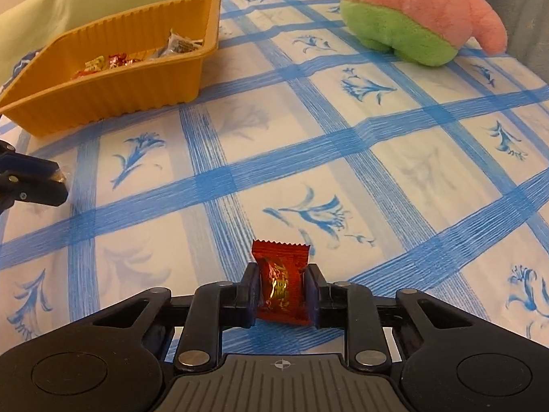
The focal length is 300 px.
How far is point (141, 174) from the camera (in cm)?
22.9
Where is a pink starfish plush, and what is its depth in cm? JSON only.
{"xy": [407, 1], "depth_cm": 24.7}
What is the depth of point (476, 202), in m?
0.20
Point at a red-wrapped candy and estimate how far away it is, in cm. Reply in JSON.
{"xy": [281, 262], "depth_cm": 14.0}
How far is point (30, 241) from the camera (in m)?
0.19
